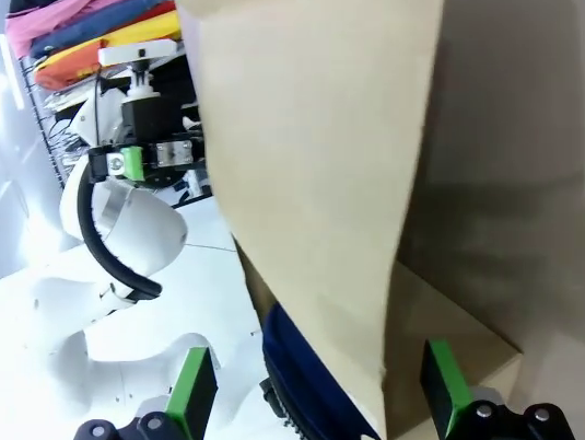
1. Which of these is closer to the viewer: the surface at (80,24) or the surface at (469,230)?
surface at (469,230)
2. The surface at (57,15) — depth? (in cm)
133.7
3. Which has the lower depth value, the surface at (583,408) or the surface at (398,82)?
surface at (398,82)
4. Is the surface at (233,199) less than 10 centimeters from the camera? Reply YES or NO.
NO
